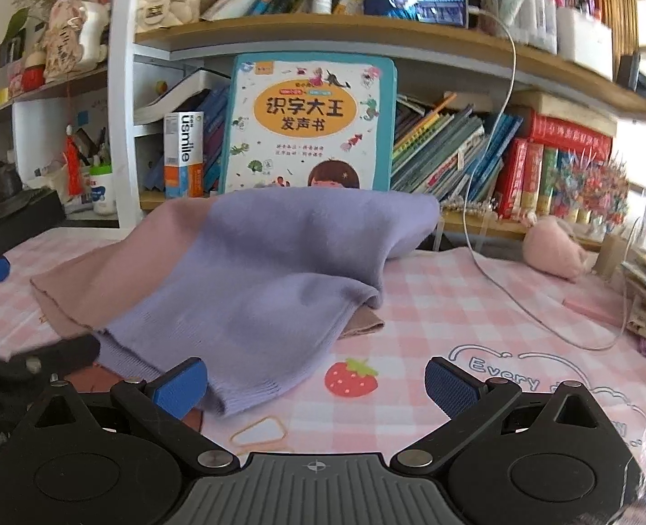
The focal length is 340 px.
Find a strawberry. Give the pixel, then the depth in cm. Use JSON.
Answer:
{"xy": [352, 377], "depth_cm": 23.3}

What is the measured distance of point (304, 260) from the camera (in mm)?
333

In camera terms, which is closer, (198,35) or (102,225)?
(198,35)

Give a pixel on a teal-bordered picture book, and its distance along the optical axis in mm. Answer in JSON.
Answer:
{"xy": [310, 122], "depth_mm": 453}

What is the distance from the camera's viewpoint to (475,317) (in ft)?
1.028

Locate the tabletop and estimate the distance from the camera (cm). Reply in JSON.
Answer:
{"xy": [439, 303], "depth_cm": 33.7}

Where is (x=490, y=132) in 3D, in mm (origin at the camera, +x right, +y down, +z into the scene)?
(278, -219, 487)

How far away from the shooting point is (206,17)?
1.213ft

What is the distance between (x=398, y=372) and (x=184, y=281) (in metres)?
0.212

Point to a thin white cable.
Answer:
(493, 281)

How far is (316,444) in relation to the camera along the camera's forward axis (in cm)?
17.8

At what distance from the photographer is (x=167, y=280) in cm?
31.7

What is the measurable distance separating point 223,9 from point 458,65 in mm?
380

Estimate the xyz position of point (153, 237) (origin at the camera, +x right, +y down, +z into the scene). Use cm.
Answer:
(-18.1, -2.9, 33.3)

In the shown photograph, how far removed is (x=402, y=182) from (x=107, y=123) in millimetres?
770

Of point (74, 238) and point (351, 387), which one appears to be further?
point (74, 238)

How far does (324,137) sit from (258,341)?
12.51 inches

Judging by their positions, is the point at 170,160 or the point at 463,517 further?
the point at 170,160

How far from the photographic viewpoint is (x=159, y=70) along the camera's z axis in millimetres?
540

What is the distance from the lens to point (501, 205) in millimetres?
520

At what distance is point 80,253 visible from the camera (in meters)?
0.406
